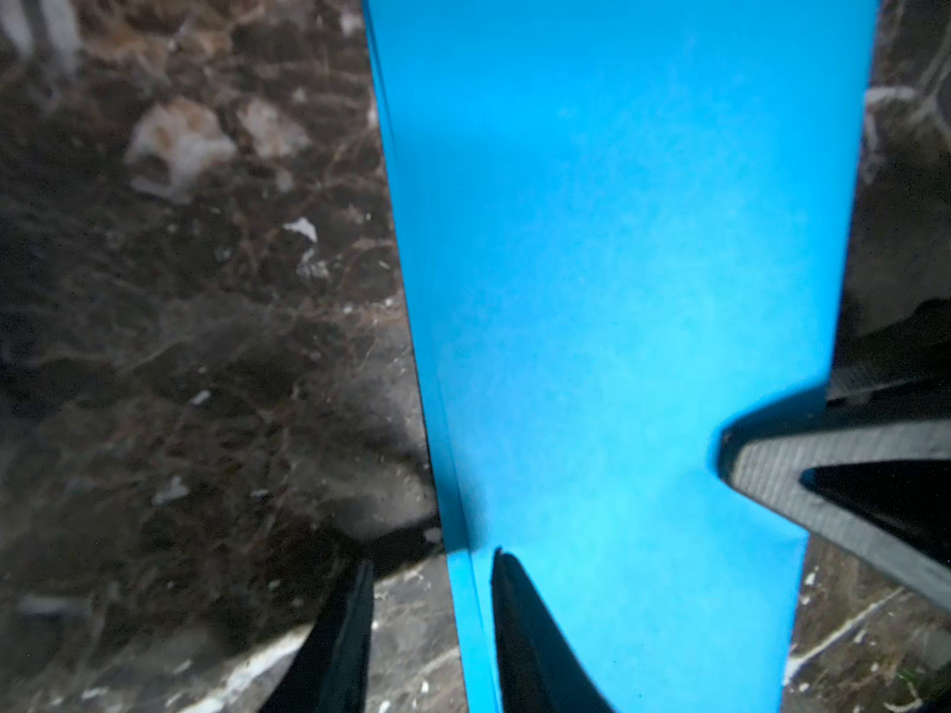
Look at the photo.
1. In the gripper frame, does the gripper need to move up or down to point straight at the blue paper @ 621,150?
Up
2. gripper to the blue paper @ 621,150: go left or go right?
Right
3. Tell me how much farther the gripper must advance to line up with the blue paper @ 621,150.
~1.3 in
